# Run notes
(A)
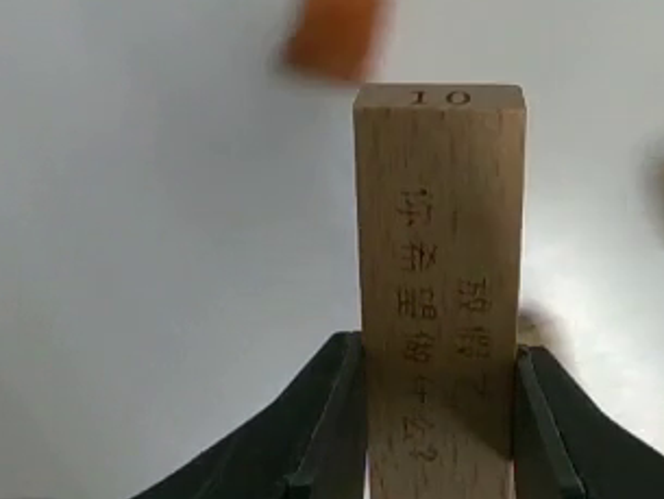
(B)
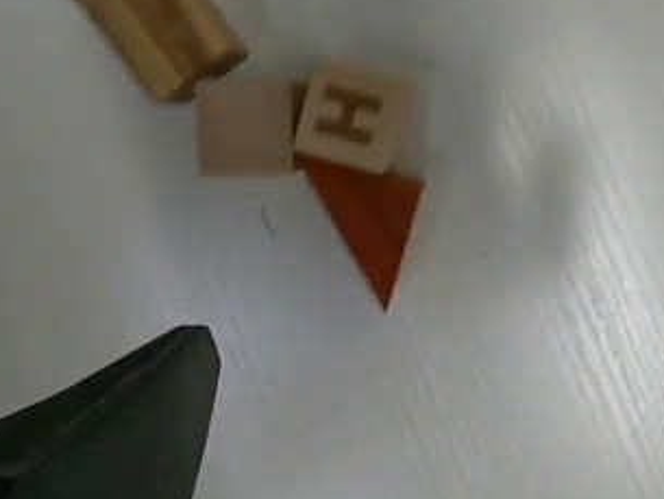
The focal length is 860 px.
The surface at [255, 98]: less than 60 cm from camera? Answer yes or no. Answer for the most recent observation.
yes
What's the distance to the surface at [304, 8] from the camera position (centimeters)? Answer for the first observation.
30.1
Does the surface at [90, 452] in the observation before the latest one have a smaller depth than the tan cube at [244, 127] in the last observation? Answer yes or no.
no
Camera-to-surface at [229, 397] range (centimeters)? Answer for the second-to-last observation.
31.6
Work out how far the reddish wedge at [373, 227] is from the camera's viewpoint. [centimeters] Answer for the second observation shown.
27.1
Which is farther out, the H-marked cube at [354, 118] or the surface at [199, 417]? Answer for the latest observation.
H-marked cube at [354, 118]
